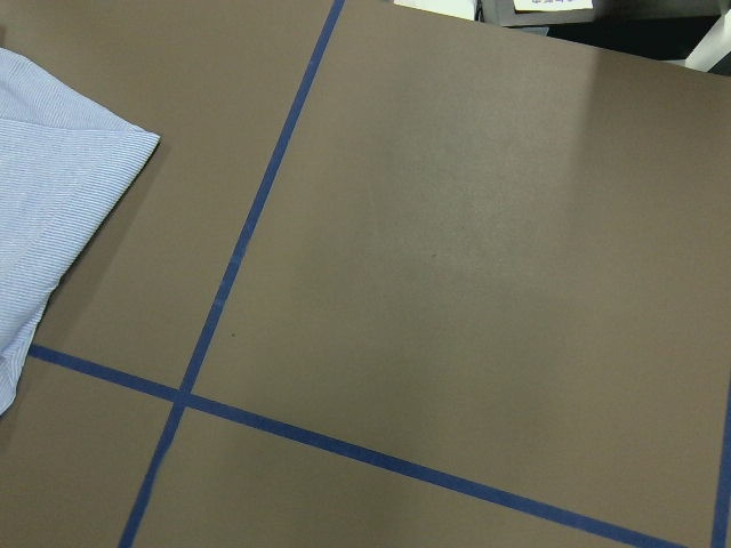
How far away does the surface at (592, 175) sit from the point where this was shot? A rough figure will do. 0.45m.
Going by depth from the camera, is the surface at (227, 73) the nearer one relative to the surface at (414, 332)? No.
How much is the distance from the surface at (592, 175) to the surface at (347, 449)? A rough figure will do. 0.30m.
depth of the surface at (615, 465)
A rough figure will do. 0.38m.
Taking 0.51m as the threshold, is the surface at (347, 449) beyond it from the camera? No.
